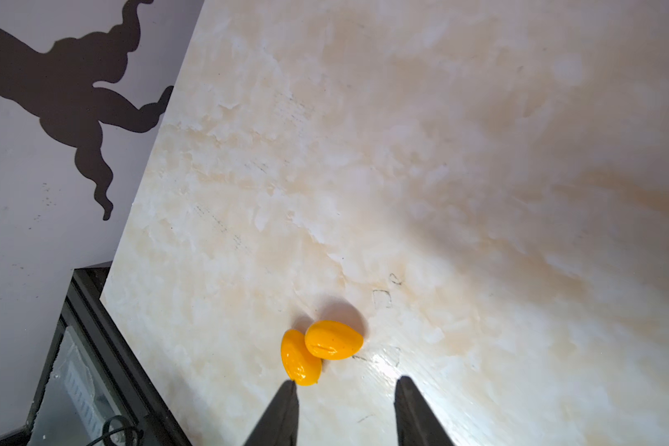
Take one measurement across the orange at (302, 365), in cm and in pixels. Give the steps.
Real span ~ 3.6 cm
Edge pixels: (283, 337), (315, 383)
Span in the image = sqrt((315 - 283)**2 + (383 - 337)**2) = 56 px
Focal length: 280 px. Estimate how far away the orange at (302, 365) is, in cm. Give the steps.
Depth = focal length * real span / span in the image = 280 * 3.6 / 56 = 18.0 cm
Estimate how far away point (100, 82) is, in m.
0.297
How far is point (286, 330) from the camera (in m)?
0.218
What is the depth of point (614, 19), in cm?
13.6
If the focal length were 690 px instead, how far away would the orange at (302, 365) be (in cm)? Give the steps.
Depth = focal length * real span / span in the image = 690 * 3.6 / 56 = 44.4 cm
